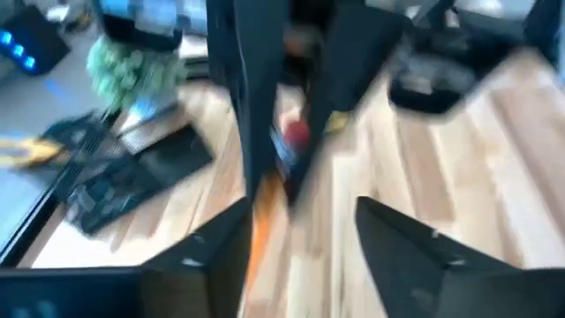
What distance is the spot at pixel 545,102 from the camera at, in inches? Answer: 15.3 inches
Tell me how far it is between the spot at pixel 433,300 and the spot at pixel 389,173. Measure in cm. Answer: 31.8 centimetres
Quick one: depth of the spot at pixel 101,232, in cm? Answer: 38.9 centimetres
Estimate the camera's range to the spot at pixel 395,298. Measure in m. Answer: 0.079 metres
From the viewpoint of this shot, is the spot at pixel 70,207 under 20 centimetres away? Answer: no
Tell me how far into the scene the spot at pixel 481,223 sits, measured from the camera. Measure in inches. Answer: 11.9 inches
